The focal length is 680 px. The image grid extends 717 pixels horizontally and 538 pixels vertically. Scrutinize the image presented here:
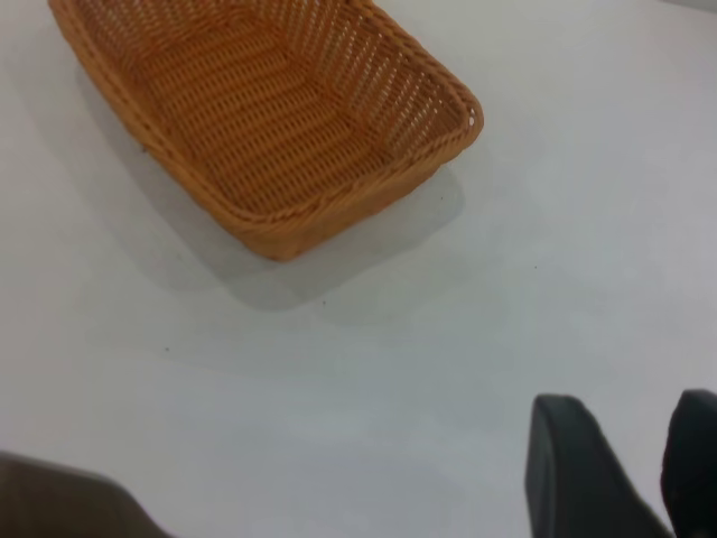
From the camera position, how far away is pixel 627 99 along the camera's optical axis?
0.603 meters

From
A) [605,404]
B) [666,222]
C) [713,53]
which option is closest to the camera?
[605,404]

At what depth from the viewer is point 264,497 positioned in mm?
408

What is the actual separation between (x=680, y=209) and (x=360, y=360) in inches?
11.45

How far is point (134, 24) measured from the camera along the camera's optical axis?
54.5 cm

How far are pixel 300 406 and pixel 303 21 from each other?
0.315 metres

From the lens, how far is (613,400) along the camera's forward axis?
45.7 cm

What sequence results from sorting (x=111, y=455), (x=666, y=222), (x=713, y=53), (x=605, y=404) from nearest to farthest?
(x=111, y=455) < (x=605, y=404) < (x=666, y=222) < (x=713, y=53)

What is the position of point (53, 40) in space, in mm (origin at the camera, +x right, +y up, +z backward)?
(-253, 198, -582)

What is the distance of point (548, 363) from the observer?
467 mm

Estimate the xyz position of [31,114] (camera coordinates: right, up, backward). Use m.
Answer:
(-0.251, 0.126, -0.540)

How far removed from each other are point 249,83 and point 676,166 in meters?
0.357

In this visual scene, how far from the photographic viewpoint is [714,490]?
4.46 inches

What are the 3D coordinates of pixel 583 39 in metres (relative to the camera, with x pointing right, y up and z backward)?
(0.214, 0.218, -0.638)

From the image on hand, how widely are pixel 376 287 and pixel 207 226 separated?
0.433 ft

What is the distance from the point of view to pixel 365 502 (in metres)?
0.411

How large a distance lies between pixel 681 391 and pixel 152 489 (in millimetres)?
349

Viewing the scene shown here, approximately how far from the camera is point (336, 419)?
0.435 meters

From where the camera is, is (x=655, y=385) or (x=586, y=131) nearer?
(x=655, y=385)

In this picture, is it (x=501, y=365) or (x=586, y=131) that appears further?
(x=586, y=131)

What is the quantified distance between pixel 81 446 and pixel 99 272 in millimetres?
121

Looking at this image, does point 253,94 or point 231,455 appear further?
point 253,94

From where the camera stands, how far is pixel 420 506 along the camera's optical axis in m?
0.413
